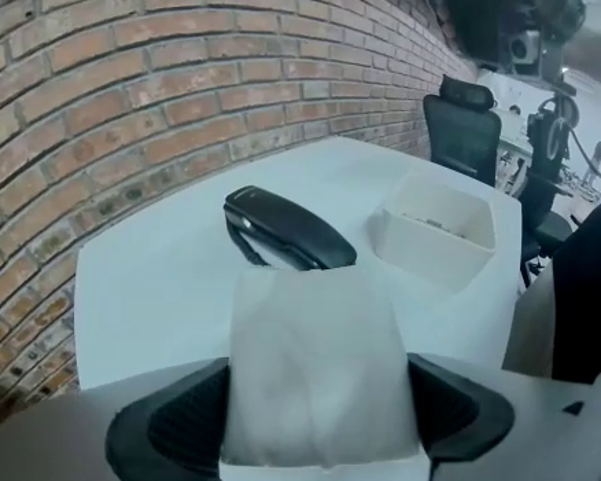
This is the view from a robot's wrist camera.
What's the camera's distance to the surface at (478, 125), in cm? about 87.1 centimeters
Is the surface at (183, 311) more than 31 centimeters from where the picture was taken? nope
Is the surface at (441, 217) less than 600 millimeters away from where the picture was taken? yep
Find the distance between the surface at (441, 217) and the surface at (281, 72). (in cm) about 50.9 centimeters
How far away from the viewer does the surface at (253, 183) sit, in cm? about 42.9 centimeters
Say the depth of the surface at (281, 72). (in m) about 0.456 meters
